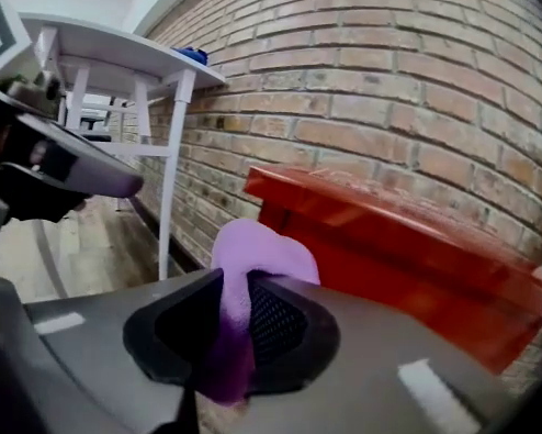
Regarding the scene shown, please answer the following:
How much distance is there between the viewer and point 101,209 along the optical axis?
722 mm

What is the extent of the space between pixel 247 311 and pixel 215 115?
0.521 m

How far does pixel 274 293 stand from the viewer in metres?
0.082

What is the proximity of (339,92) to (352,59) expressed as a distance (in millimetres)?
81

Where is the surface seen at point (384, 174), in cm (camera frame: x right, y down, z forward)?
(21.0, -7.0, 27.7)

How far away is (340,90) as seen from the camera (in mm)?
270

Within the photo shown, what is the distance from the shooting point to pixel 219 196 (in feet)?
1.577

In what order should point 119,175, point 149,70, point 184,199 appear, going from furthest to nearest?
point 184,199, point 149,70, point 119,175

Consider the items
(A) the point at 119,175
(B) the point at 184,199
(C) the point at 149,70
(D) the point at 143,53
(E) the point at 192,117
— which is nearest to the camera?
(A) the point at 119,175

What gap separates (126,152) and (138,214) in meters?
0.787

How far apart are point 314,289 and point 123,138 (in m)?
1.642

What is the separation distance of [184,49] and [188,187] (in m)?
0.461

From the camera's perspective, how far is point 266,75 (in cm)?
32.8

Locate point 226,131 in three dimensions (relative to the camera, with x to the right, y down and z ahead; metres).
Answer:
(-0.123, -0.247, 0.422)

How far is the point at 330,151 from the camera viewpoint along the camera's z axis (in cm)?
31.2

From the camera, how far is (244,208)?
0.444 metres

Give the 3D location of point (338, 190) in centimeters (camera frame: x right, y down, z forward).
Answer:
(5.0, -1.8, 11.9)

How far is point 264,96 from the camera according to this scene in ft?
1.131

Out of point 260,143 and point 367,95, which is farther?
point 260,143

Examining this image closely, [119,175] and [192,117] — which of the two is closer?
[119,175]

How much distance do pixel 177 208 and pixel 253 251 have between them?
25.46 inches

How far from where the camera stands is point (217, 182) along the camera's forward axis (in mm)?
474

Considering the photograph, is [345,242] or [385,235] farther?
[345,242]
